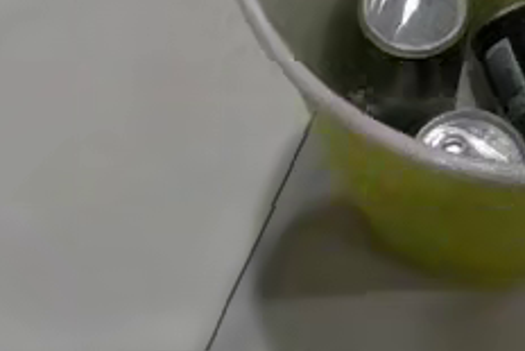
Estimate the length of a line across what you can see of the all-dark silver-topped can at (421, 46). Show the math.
Physical size ≈ 4.5 cm
Edges: (367, 42), (462, 50)
Size in pixels = sqrt((462 - 367)^2 + (50 - 42)^2) = 95 px
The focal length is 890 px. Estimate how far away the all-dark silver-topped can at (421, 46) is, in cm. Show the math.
Depth = focal length * physical size / size in pixels = 890 * 4.5 / 95 = 42.2 cm
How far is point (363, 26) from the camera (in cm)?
42.7
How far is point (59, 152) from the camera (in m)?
0.53
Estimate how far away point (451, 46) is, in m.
0.42
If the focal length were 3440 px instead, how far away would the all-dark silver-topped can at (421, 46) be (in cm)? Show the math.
Depth = focal length * physical size / size in pixels = 3440 * 4.5 / 95 = 162.9 cm
